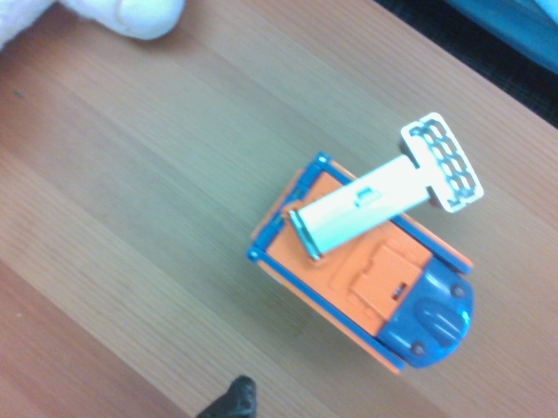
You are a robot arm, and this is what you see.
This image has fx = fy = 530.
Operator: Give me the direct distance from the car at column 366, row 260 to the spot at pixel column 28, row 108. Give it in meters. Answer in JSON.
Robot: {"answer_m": 0.178}
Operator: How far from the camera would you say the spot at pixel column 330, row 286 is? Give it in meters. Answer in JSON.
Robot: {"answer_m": 0.190}
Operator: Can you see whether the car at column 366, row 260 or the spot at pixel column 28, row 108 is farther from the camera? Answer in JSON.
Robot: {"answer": "spot at pixel column 28, row 108"}
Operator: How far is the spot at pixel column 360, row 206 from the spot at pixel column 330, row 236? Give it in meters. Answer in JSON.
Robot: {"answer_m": 0.014}
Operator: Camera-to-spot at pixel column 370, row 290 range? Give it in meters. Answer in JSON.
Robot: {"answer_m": 0.186}
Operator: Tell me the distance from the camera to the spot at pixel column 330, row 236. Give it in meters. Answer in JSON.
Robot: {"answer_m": 0.179}
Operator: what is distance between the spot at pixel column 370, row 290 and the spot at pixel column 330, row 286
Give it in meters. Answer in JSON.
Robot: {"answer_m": 0.014}
